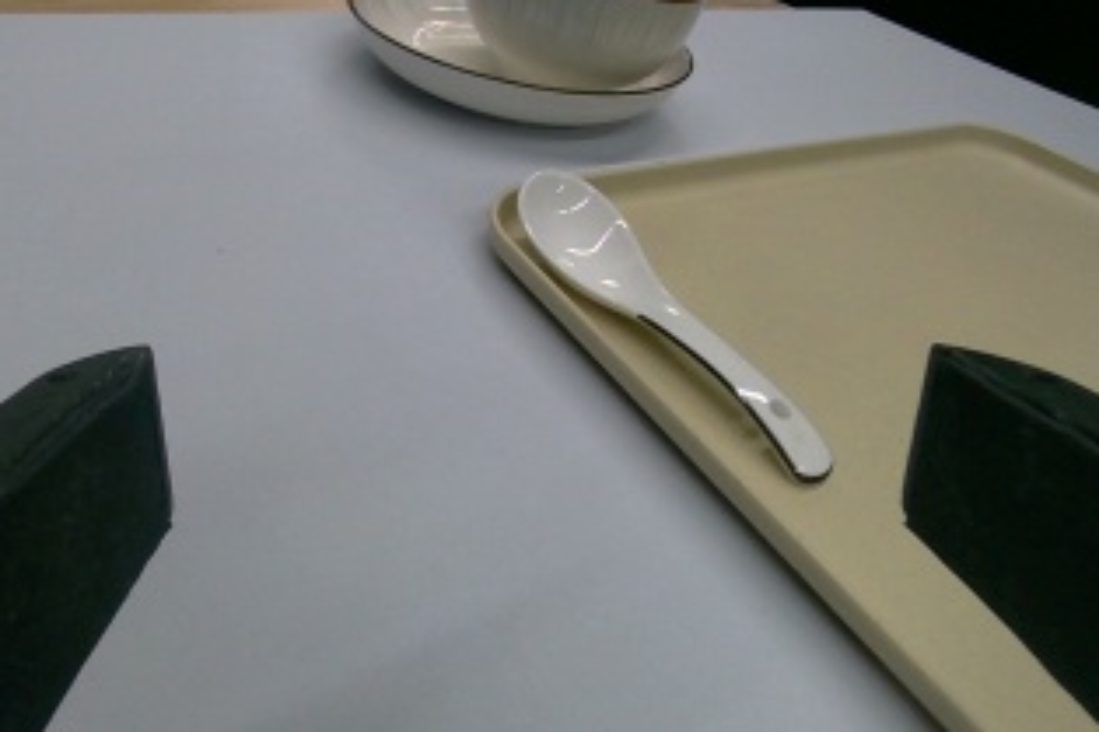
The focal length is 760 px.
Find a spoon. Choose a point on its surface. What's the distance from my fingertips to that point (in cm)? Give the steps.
Where the fingertips would meet: at (520, 376), depth ≈ 11.4 cm
Spoon: at (670, 309), depth ≈ 24.0 cm
Forward = object depth - fingertip depth = 24.0 - 11.4 = 12.6 cm
Right of the fingertips ≈ 5.8 cm
Down from the fingertips ≈ -1.3 cm
Total distance = √(forward² + right² + down²) = √(12.6² + 5.8² + (-1.3)²) = 13.9 cm
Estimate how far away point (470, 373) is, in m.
0.221
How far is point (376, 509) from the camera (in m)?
0.178
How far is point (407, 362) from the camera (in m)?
0.220
